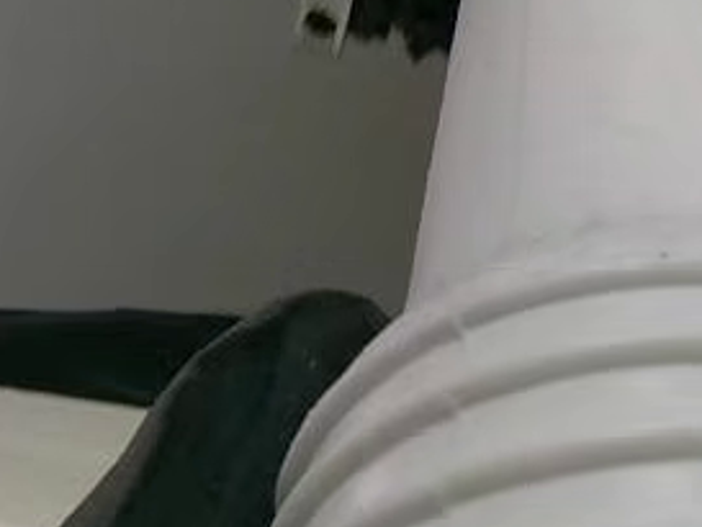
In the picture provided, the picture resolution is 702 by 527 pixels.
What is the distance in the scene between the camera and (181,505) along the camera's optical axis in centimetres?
6.7

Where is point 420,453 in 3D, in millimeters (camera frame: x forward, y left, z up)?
(58, -4, -10)

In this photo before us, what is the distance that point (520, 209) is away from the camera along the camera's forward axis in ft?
0.24

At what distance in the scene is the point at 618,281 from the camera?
0.06 meters

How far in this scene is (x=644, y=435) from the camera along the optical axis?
54mm

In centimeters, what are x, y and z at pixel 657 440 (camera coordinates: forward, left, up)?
(5.4, -1.6, -0.9)

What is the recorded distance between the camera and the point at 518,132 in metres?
0.08

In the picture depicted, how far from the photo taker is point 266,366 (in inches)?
3.05

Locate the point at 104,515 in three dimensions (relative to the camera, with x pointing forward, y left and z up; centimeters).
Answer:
(6.8, 1.5, -1.5)

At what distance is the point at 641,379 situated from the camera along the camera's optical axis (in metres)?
0.06

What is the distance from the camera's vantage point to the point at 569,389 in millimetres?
56

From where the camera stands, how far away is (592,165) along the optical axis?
74mm
